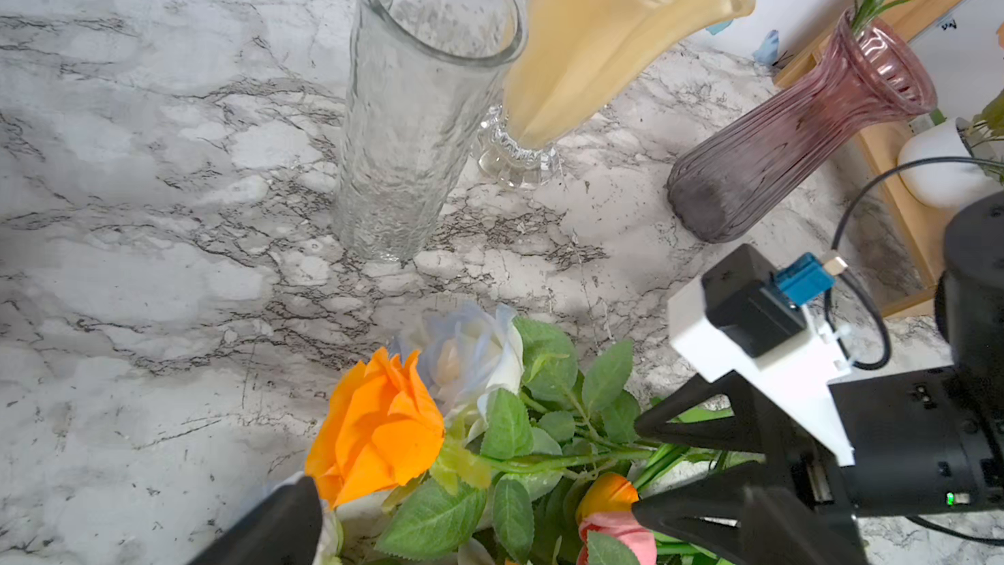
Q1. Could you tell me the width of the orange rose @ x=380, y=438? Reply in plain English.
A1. Width-wise, the orange rose @ x=380, y=438 comes in at 0.057 m.

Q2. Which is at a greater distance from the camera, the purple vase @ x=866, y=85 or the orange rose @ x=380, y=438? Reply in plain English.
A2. In terms of distance to the camera, between the purple vase @ x=866, y=85 and the orange rose @ x=380, y=438 the larger belongs to the purple vase.

